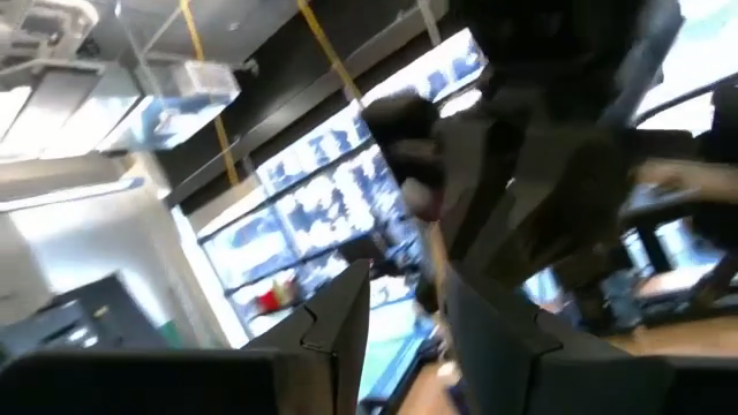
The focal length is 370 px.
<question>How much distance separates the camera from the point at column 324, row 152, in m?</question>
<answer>About 3.74 m.</answer>
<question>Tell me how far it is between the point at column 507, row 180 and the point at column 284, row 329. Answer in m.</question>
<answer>About 0.13 m.</answer>
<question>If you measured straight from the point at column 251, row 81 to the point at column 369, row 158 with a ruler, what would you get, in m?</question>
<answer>About 1.44 m.</answer>
